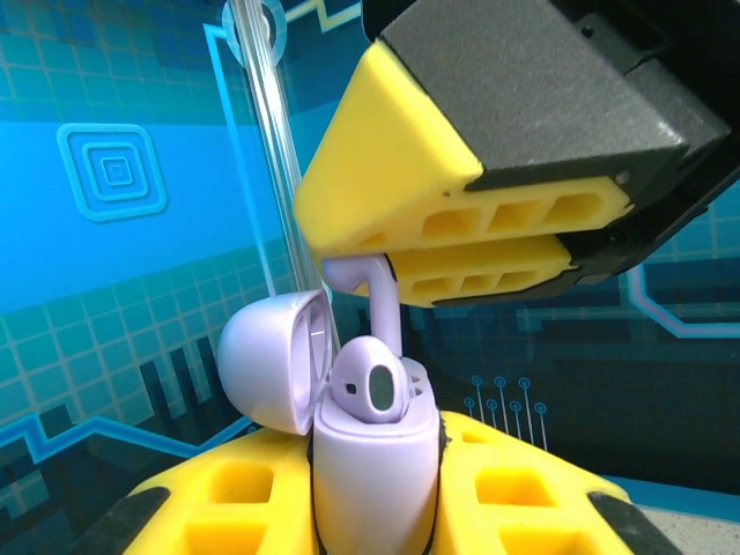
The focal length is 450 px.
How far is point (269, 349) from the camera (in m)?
0.067
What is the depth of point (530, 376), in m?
0.654
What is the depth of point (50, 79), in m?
0.497
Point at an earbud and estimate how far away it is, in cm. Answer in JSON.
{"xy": [368, 380], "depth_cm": 6.8}
